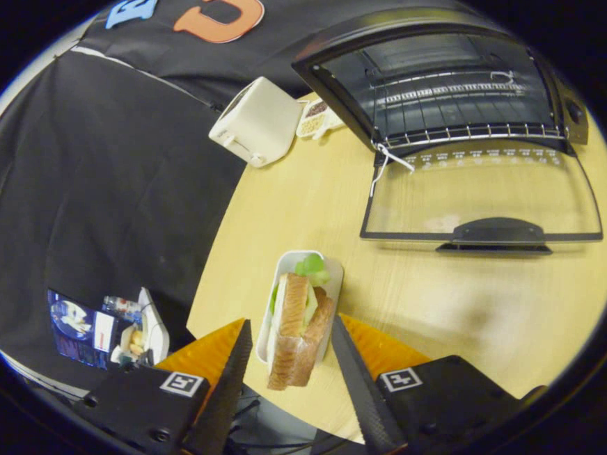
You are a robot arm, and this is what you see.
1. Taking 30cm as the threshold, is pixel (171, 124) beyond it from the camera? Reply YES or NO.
YES.
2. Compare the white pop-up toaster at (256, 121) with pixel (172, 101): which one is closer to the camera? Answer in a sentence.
Of the white pop-up toaster at (256, 121) and pixel (172, 101), the shallower in depth is the white pop-up toaster at (256, 121).
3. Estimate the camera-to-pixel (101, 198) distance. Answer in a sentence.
Along the camera's viewing axis, pixel (101, 198) is 59.9cm out.
